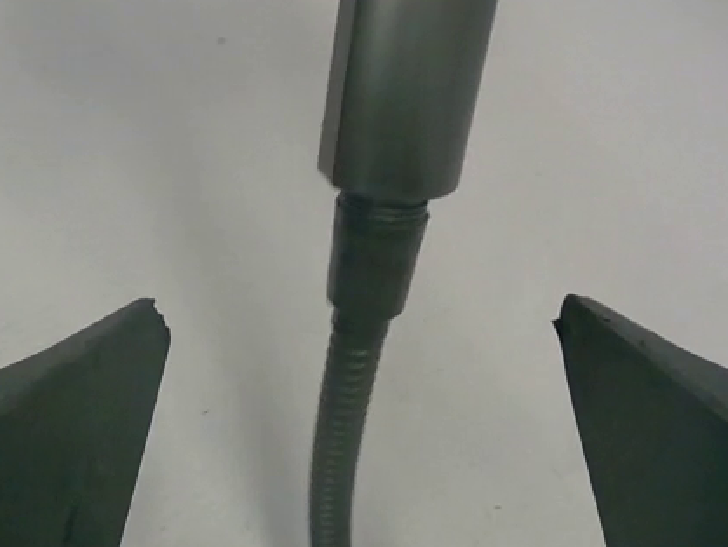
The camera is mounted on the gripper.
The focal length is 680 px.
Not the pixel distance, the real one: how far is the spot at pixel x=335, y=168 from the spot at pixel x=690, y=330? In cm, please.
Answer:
32.5
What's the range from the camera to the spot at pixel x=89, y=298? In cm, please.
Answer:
30.8
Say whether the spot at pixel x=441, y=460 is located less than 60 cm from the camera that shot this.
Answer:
Yes
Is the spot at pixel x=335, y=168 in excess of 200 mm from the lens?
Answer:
No
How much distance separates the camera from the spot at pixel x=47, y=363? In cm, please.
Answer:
10.6
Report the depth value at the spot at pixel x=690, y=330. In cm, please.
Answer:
39.9
